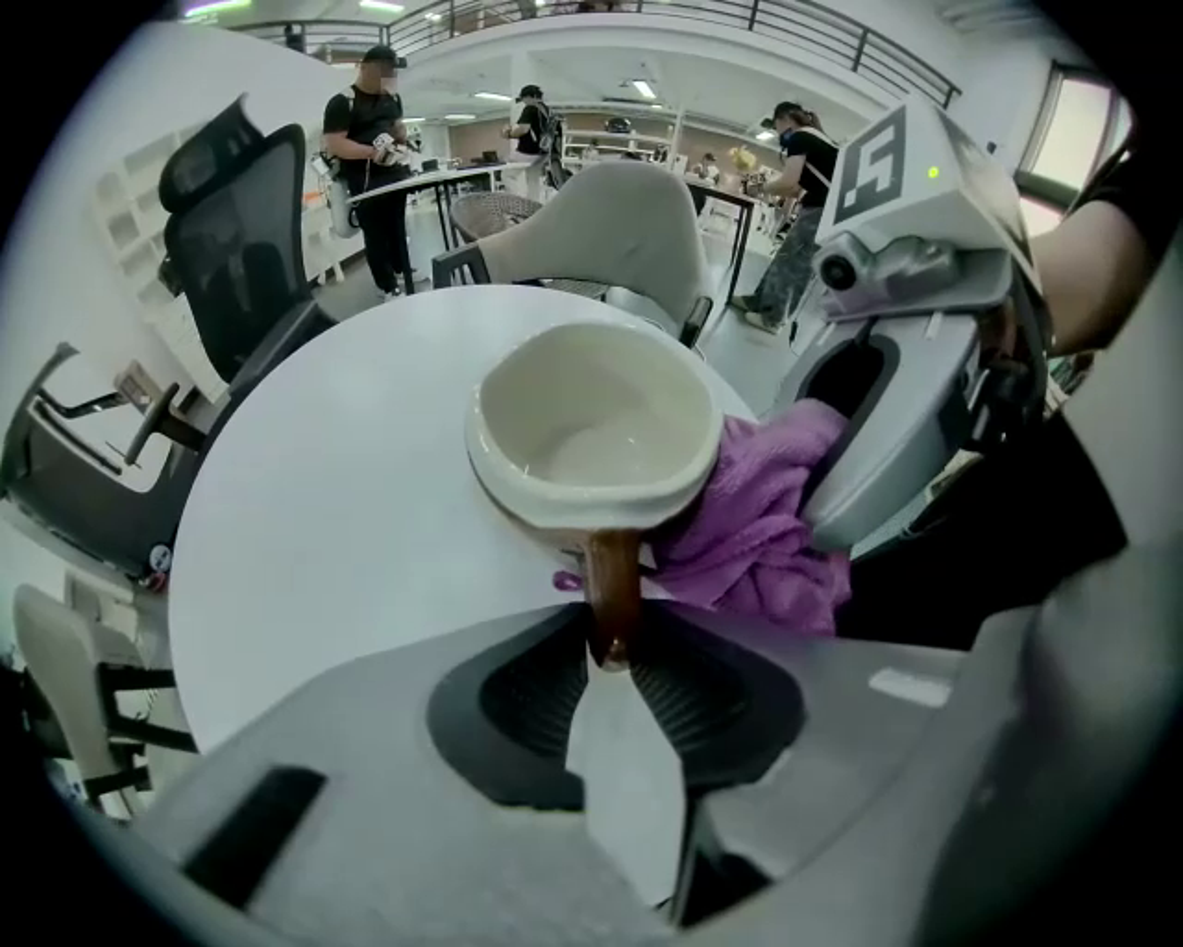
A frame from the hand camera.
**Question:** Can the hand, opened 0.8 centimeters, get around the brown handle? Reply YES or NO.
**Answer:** NO.

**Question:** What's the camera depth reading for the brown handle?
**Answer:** The depth is 9.5 centimeters.

